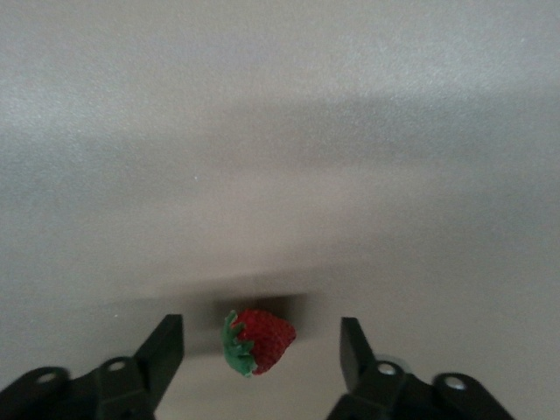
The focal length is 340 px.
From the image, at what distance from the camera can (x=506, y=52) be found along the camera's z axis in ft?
0.514

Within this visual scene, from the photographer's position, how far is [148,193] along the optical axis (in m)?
0.154

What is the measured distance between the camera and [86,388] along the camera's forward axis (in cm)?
10.5

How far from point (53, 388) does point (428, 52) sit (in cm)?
19.0

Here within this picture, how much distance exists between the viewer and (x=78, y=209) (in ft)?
0.500

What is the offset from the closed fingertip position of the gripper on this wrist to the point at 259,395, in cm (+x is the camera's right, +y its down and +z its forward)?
(-0.3, 3.9, 2.3)

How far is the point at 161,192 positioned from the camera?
6.09 inches

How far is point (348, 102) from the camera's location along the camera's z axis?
154mm

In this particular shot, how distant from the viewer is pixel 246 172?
0.515 feet

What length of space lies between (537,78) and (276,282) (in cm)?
16.1

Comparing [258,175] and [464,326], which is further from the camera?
[464,326]

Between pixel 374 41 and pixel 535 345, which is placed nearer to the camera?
pixel 374 41

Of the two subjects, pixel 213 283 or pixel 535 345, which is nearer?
pixel 213 283

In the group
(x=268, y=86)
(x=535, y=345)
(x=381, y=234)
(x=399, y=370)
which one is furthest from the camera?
(x=535, y=345)

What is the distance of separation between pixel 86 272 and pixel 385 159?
15.3cm

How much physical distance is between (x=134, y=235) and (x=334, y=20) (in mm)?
132

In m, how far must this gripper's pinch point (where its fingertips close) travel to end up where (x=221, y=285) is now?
0.033

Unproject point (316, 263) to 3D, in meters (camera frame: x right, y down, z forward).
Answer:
(0.017, 0.025, 0.172)

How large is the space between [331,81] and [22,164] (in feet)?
0.458

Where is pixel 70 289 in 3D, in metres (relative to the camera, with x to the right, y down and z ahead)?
(-0.102, 0.036, 0.161)

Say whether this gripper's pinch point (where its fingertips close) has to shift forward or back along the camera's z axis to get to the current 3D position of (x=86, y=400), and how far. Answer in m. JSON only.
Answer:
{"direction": "back", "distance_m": 0.063}

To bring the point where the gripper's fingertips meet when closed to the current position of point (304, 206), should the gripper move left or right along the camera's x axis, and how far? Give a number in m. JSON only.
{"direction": "right", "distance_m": 0.021}

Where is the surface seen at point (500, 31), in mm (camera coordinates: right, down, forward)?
(100, -83, 154)

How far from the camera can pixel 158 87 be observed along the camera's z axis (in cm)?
14.4

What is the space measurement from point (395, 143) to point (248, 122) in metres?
0.070

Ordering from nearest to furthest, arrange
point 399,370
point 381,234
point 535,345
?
point 399,370, point 381,234, point 535,345

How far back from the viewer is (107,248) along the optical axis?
0.519ft
